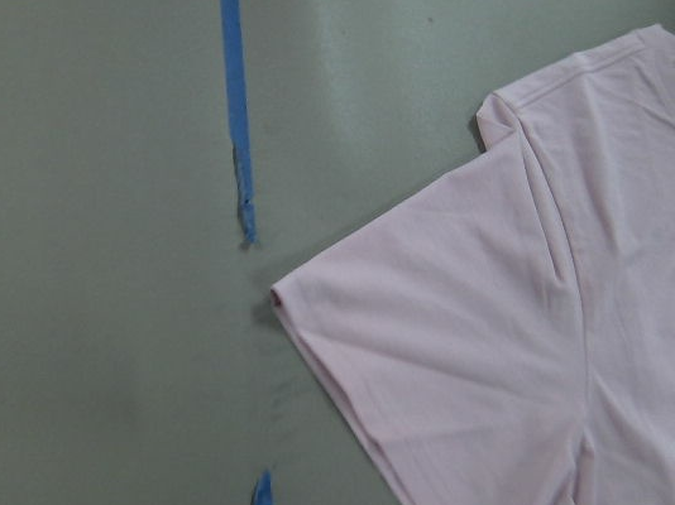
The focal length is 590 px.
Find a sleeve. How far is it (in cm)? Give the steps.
Pixel: (435, 322)
Opposite edges: (389, 211), (569, 485)
Size in pixels = √((569 - 389)² + (485 - 211)²) = 328 px
Physical size ≈ 16.7 cm
Depth = focal length · physical size / size in pixels = 590 · 16.7 / 328 = 30.0 cm
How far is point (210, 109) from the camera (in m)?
0.299
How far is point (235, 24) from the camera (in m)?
0.313
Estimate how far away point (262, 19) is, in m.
0.318
